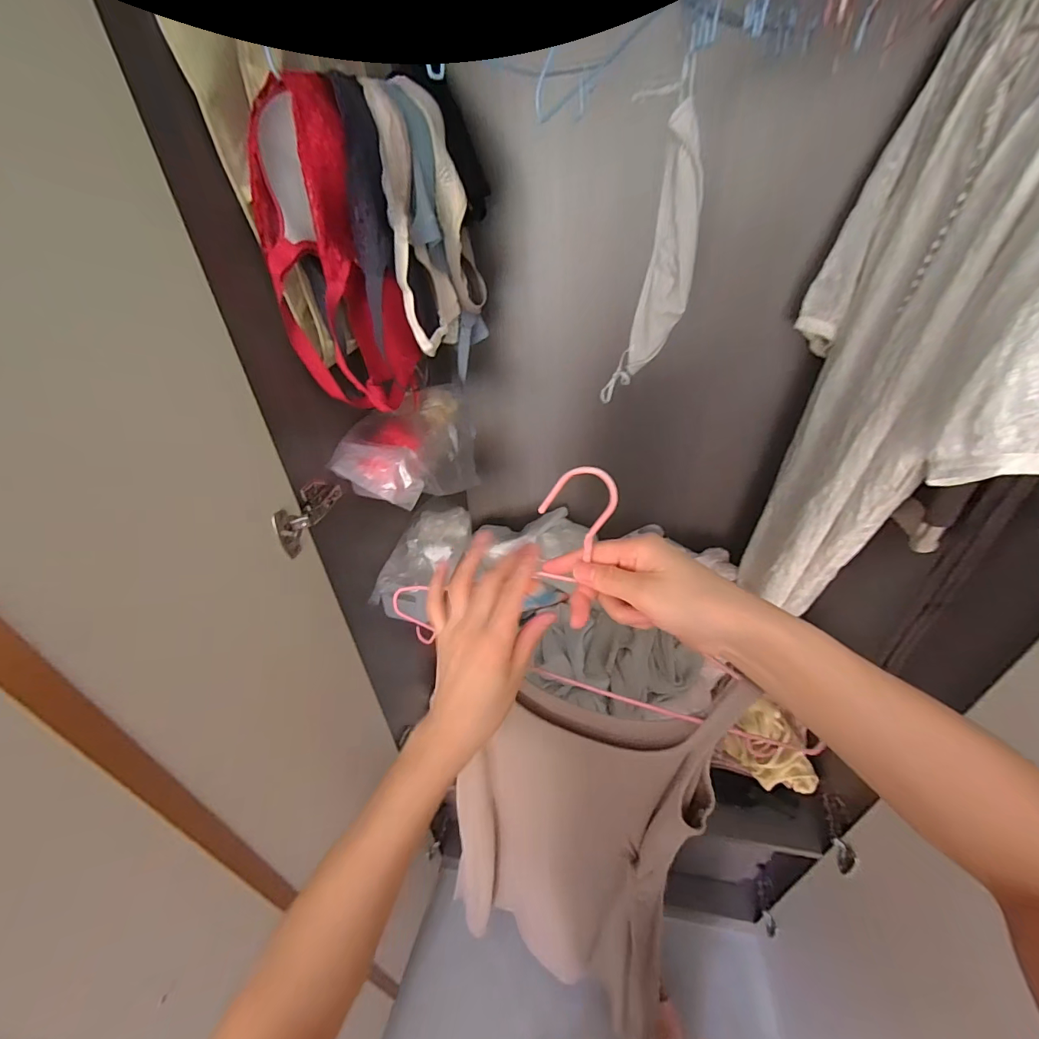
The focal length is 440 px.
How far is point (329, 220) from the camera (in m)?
0.45
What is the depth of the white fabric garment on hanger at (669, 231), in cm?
46.4
